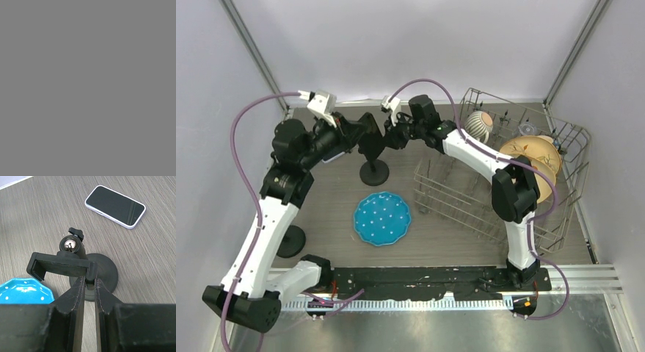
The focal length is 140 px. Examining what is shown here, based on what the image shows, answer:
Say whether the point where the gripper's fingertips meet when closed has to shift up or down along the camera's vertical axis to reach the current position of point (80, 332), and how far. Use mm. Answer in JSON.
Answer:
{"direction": "down", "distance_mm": 30}

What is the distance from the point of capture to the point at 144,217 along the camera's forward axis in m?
0.358

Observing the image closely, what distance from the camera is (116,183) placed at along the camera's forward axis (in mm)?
400

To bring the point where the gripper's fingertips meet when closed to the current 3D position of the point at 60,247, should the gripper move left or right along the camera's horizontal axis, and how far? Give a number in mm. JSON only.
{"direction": "left", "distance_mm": 35}

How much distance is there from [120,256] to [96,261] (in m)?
0.059

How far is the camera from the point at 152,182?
38.2cm

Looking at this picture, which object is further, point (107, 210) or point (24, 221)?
point (24, 221)

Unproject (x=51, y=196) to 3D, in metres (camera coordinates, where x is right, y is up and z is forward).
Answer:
(-0.109, 0.200, 0.426)

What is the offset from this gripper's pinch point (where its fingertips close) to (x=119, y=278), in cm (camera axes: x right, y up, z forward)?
(7.1, -1.5, 17.6)

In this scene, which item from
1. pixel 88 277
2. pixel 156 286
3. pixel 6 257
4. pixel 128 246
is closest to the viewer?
pixel 88 277

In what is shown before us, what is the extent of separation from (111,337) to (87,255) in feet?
1.015

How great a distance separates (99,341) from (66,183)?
461 millimetres

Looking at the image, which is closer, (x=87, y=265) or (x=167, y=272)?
(x=87, y=265)

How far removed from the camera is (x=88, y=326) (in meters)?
0.308

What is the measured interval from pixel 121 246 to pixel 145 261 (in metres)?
0.067

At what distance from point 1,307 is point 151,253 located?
0.342 m

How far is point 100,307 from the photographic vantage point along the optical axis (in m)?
0.072

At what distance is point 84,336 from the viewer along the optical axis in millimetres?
304

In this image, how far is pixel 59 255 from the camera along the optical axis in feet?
0.529

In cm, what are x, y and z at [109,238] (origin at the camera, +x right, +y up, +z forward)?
(5.4, 6.3, 35.7)

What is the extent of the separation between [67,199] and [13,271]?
0.246 m

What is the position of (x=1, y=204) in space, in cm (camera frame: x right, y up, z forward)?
(-26.7, 18.6, 45.0)

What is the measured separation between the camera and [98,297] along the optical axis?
0.091 metres

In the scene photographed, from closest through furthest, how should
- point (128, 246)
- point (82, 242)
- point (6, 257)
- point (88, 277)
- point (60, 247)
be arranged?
point (88, 277), point (60, 247), point (128, 246), point (82, 242), point (6, 257)

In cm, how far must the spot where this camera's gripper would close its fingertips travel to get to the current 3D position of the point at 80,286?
3.7

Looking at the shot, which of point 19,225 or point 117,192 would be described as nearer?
point 117,192

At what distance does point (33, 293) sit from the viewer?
1.115ft
